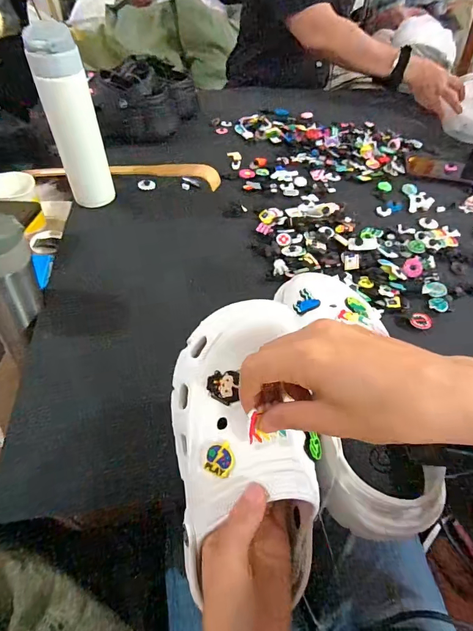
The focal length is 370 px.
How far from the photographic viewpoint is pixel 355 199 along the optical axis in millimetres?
643

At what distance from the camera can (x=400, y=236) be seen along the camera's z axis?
1.880ft

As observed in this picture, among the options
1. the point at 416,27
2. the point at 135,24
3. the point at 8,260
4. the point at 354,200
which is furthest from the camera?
the point at 135,24

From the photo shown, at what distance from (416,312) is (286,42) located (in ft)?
3.31

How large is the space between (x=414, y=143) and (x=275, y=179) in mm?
347

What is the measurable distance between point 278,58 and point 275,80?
56mm

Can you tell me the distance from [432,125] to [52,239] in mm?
840

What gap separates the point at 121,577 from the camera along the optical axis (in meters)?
0.50

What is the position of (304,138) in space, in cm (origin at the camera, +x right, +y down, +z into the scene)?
(13.9, -36.5, 76.8)

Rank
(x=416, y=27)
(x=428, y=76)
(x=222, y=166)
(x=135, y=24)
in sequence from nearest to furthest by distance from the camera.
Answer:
(x=222, y=166), (x=428, y=76), (x=416, y=27), (x=135, y=24)

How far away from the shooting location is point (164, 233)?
1.925 ft

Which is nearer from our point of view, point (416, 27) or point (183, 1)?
point (416, 27)

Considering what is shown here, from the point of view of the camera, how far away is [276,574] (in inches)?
10.45

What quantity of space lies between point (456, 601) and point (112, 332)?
62.3 cm

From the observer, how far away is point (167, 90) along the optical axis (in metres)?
0.73

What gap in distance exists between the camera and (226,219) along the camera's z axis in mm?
592

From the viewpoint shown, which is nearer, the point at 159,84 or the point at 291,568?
the point at 291,568

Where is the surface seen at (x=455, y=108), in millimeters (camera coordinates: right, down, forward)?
(510, -481, 865)

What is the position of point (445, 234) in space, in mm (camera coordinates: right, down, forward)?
(328, -127, 582)

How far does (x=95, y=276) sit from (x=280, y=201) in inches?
12.74

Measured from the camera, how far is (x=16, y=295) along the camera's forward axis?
0.43 metres

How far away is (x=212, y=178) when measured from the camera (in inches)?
22.00

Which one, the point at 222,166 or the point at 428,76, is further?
the point at 428,76
